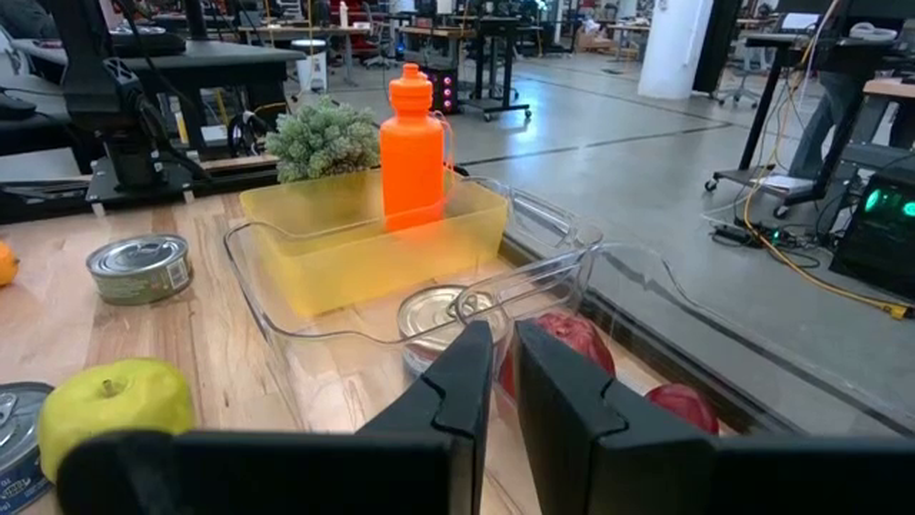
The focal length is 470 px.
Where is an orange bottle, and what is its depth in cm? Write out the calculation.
Location: (411, 130)
Edges: (381, 146), (443, 146)
Apparent size = 443 - 381 = 62 px
Physical size ≈ 7.1 cm
Depth = focal length × physical size / apparent size = 470 × 7.1 / 62 = 53.8 cm
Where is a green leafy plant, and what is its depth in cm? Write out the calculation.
Location: (322, 143)
Edges: (268, 148), (373, 127)
Apparent size = √((373 - 268)² + (148 - 127)²) = 107 px
Physical size ≈ 12.9 cm
Depth = focal length × physical size / apparent size = 470 × 12.9 / 107 = 56.7 cm
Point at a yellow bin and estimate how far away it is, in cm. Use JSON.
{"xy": [338, 262], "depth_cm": 41.8}
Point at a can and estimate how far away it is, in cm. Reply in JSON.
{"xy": [140, 271], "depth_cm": 42.9}
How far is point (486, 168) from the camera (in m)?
3.556
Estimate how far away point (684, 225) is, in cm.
275.4
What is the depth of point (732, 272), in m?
2.271
